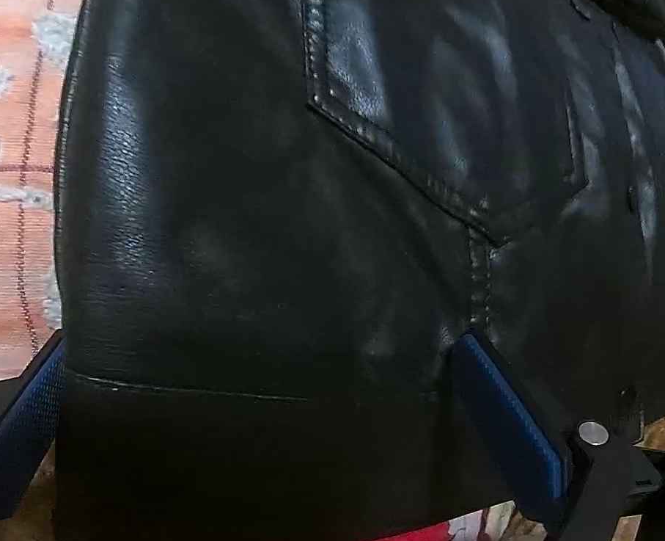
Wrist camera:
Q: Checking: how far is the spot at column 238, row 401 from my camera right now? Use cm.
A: I'd estimate 9.0 centimetres.
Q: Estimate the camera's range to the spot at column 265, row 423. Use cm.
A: 9.3 centimetres, roughly.
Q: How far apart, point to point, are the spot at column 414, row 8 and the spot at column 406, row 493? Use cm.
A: Looks like 14.7 centimetres.
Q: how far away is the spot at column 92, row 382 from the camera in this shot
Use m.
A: About 0.078 metres from the camera.
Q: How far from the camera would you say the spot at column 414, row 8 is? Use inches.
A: I'd estimate 5.1 inches.
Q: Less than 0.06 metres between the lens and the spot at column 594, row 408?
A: No.
